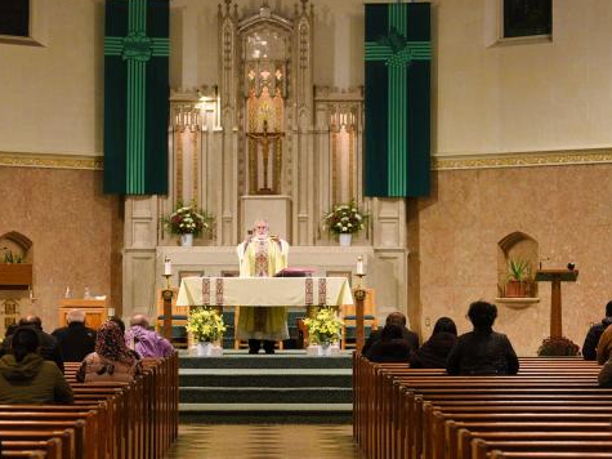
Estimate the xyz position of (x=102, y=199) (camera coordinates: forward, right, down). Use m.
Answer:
(22.74, -2.95, -0.44)

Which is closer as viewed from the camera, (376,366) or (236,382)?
(376,366)

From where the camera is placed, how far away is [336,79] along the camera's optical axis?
23.1 metres

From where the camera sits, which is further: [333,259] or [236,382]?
[333,259]

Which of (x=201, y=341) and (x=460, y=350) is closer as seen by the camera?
(x=460, y=350)

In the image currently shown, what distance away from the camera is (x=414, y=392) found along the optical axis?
28.8ft

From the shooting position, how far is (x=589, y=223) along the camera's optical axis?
2171 centimetres

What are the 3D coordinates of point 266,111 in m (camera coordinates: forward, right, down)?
(22.71, -0.58, -1.70)

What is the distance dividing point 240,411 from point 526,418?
738 cm

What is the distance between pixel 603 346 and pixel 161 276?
11.1m

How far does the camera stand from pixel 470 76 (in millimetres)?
22945

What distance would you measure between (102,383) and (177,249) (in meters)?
12.1

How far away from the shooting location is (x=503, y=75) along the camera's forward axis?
22.7 meters

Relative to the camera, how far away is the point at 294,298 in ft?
56.3

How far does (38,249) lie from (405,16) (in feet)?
20.5

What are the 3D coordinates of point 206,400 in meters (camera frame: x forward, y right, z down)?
(15.15, -0.96, 1.65)

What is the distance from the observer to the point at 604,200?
21.6 m

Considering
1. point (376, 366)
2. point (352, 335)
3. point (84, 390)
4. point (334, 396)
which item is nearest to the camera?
point (84, 390)

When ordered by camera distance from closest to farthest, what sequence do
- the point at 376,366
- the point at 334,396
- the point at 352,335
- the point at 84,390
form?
the point at 84,390 < the point at 376,366 < the point at 334,396 < the point at 352,335

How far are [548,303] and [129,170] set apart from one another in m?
6.18

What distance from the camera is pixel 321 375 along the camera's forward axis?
15.5 m

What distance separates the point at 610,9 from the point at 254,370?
8.88 m

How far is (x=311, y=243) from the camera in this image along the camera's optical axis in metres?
22.7
